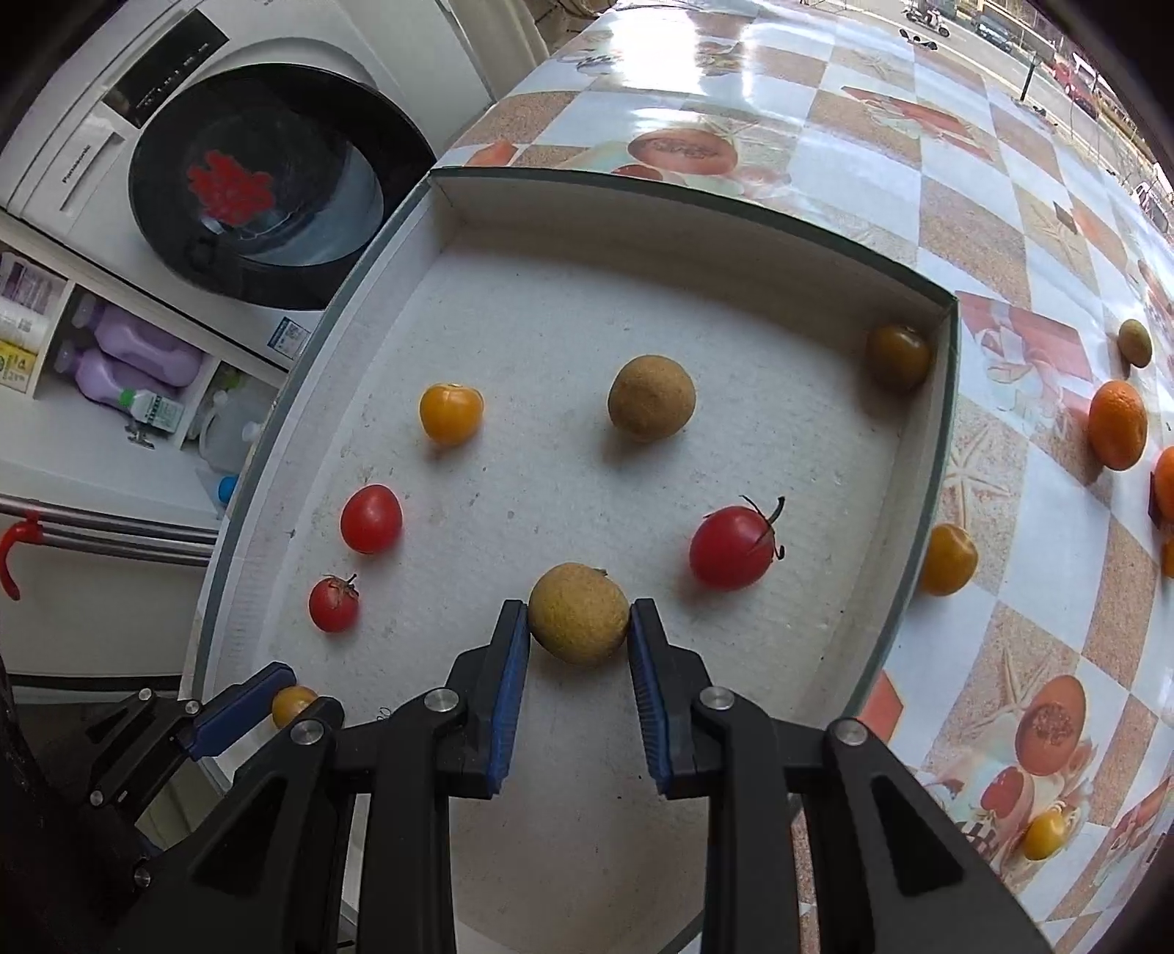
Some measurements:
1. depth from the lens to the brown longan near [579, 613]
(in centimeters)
11 centimeters
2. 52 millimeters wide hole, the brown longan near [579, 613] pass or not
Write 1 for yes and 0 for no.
1
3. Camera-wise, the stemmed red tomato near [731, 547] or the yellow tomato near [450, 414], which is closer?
the stemmed red tomato
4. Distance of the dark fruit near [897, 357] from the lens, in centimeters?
11 centimeters
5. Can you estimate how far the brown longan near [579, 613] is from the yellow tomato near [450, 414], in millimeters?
74 millimeters
